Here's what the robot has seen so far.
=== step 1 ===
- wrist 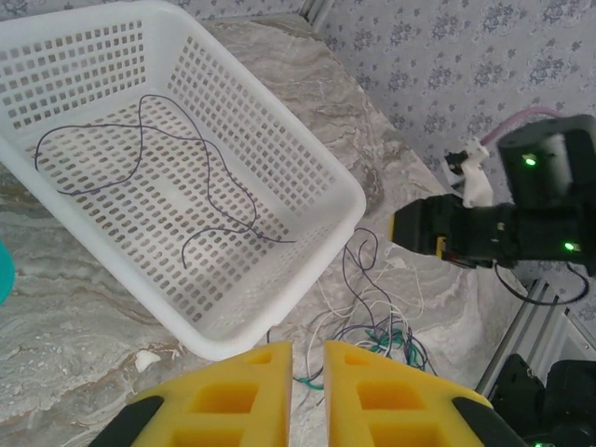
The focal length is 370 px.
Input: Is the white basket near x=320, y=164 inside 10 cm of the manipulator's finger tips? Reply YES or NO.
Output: NO
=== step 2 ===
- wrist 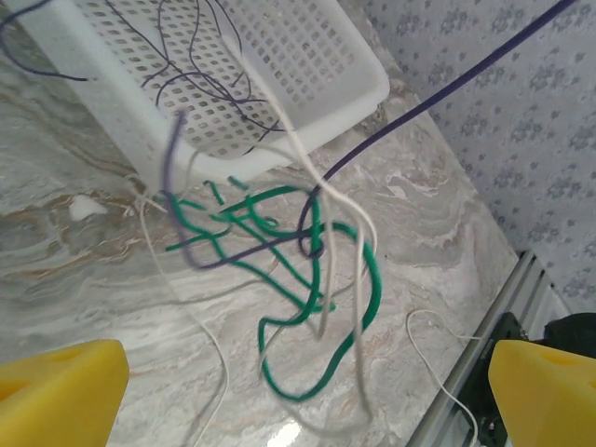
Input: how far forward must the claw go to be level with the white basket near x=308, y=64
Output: About 34.4 cm
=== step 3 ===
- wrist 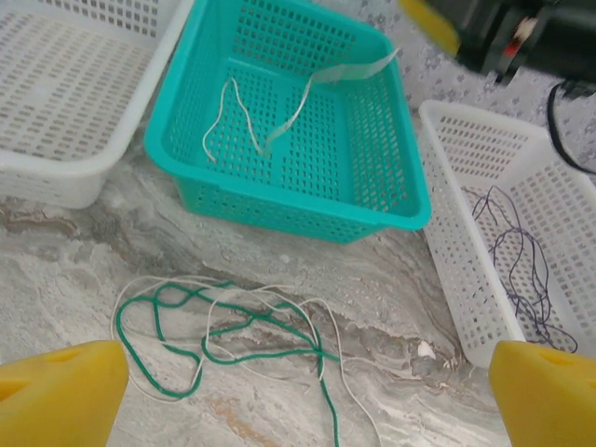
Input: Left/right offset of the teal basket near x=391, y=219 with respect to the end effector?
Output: 7.5 cm right
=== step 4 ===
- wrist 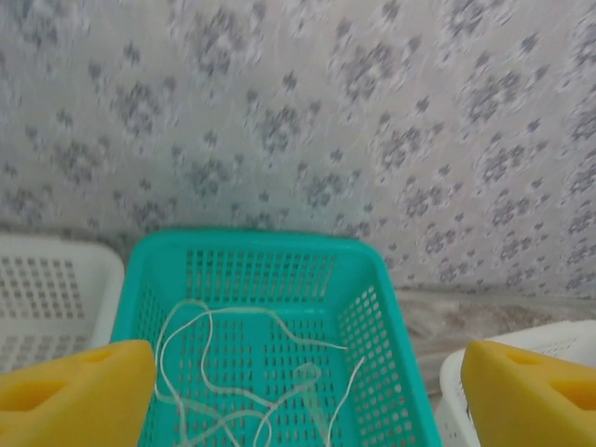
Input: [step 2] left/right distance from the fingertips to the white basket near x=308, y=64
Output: 0.1 cm right
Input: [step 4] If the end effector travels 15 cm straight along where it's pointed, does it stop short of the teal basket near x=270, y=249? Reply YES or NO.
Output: YES
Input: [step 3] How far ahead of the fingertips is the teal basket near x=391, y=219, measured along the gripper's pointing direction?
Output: About 22.8 cm
